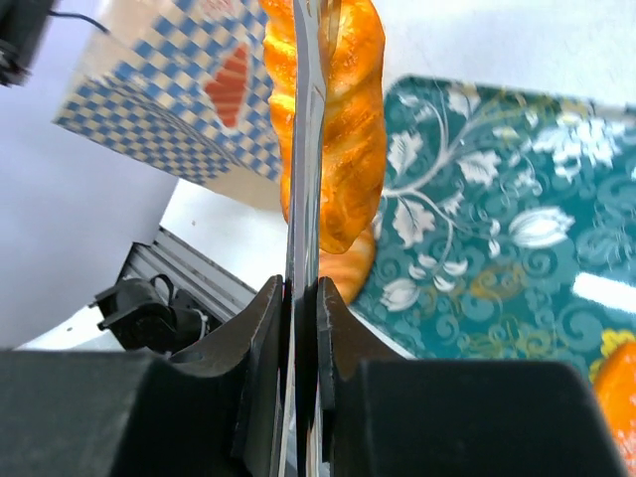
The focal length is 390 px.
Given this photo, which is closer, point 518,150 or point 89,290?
point 518,150

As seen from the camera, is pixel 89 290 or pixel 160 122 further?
pixel 89 290

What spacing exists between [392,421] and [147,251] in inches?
32.18

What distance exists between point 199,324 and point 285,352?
469 millimetres

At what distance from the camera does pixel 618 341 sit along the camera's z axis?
0.915 ft

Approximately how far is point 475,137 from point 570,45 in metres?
0.12

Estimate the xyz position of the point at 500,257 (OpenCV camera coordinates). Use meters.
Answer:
(0.163, 0.012, 0.346)

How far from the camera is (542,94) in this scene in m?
0.36

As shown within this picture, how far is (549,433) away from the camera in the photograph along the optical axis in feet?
0.10

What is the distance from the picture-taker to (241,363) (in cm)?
6.8

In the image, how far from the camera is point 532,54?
15.11 inches

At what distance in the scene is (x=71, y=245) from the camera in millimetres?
700

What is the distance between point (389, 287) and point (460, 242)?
8.5 cm

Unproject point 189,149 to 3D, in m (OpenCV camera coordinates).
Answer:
(-0.137, -0.101, 0.412)

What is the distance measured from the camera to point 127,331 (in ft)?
1.53

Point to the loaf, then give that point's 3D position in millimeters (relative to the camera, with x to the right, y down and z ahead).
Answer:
[350,129], at (15, -55, 186)

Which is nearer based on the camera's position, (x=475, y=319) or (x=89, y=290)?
(x=475, y=319)

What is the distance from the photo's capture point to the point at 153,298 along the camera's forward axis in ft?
1.59
